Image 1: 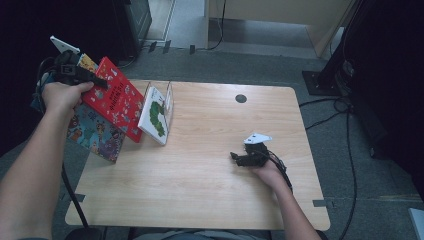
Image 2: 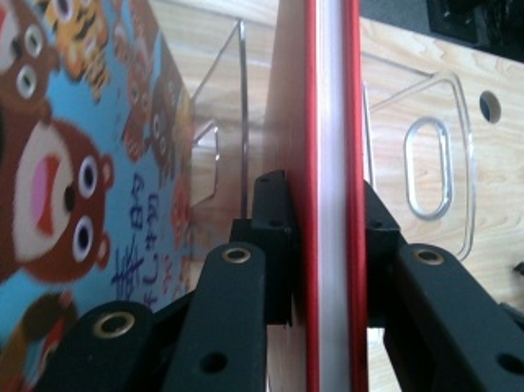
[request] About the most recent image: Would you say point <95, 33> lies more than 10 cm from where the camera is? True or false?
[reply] True.
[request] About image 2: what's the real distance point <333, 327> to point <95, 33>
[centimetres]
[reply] 11.6 cm.
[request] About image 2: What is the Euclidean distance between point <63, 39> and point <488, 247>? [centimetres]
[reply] 52.7 cm.
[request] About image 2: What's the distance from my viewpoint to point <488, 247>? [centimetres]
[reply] 46.6 cm.
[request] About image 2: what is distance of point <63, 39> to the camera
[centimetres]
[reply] 9.7 cm.
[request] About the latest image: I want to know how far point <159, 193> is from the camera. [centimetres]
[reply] 20.0 cm.
